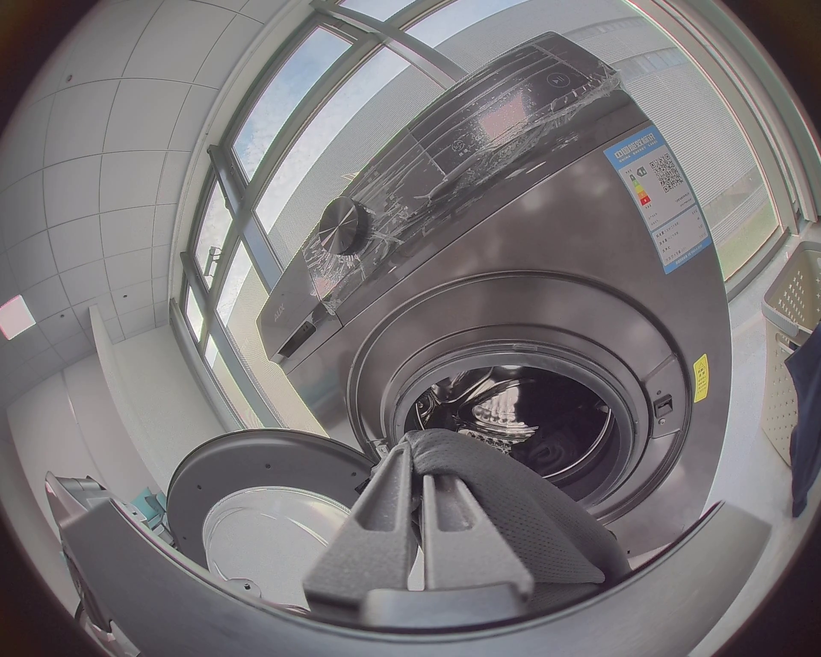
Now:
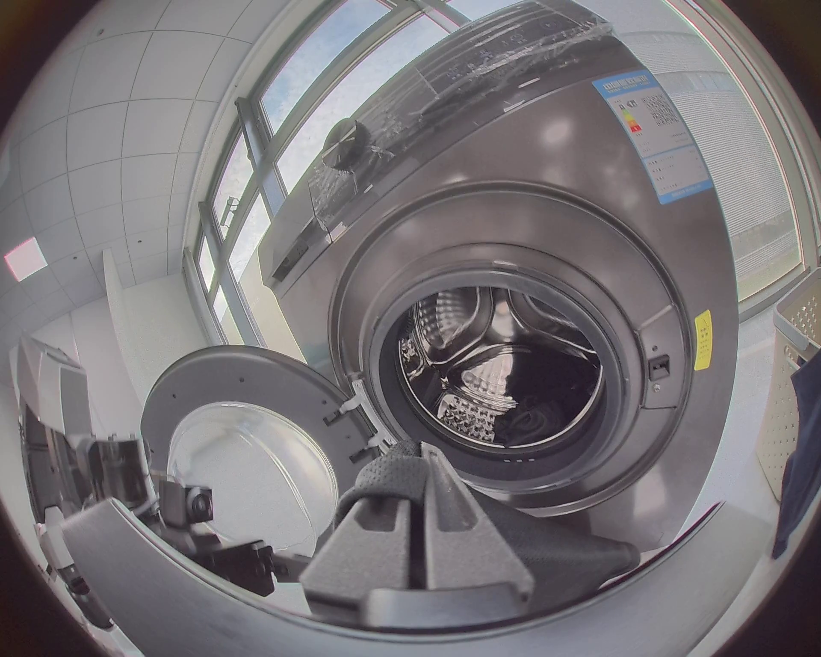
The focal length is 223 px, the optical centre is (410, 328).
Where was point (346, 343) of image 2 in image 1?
[366, 414]
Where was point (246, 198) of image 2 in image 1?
[228, 247]
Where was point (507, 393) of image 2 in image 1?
[518, 418]
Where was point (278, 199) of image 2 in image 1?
[260, 244]
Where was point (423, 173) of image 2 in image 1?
[433, 262]
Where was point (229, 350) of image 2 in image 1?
[250, 436]
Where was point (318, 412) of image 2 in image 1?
[349, 483]
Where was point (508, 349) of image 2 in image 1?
[515, 383]
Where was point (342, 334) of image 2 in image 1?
[361, 406]
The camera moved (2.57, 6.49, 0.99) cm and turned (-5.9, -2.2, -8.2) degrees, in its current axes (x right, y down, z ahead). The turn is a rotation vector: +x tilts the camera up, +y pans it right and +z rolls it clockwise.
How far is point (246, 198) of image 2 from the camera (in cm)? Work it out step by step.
Match in image 1: (228, 247)
Lens distortion: too large to triangulate
Depth by eye ≈ 154.5 cm
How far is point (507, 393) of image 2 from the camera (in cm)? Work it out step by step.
Match in image 1: (518, 418)
Lens distortion: too large to triangulate
Depth by eye ≈ 53.6 cm
